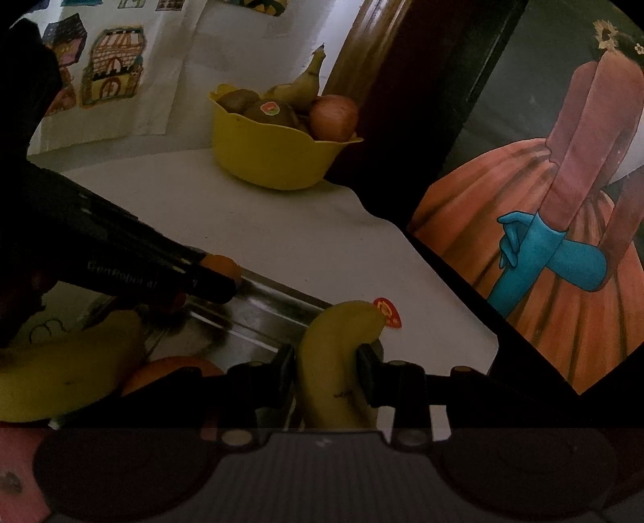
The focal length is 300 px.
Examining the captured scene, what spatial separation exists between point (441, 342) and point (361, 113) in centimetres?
35.1

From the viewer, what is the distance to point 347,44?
0.354 meters

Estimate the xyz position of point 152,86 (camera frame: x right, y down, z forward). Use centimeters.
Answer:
(-21.7, -24.5, 27.3)

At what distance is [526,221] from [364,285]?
0.396 meters

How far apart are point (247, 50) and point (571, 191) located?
1.939 ft

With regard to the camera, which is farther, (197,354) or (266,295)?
(266,295)

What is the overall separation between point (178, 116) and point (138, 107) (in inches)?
2.63

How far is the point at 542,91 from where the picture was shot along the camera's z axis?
13.75 inches

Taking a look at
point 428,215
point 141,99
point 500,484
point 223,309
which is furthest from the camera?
point 428,215

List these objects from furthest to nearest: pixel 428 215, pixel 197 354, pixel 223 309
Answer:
pixel 428 215, pixel 223 309, pixel 197 354

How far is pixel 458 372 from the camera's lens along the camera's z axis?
0.089 meters

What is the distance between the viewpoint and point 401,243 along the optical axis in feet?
1.305

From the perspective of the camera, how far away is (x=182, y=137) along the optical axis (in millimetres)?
363

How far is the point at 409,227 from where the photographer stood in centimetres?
64.1

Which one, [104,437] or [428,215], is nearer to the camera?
[104,437]

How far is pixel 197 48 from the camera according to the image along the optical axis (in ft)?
0.914

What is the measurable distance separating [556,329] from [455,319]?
0.361 m

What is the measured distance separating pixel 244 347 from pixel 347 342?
0.088 meters

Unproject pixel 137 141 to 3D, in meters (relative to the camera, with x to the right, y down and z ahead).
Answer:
(-0.250, -0.186, 0.313)

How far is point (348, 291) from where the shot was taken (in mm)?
286

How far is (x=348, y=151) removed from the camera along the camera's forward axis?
467mm

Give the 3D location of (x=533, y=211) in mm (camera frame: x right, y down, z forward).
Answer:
(395, -127, 448)

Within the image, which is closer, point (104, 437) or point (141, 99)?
point (104, 437)
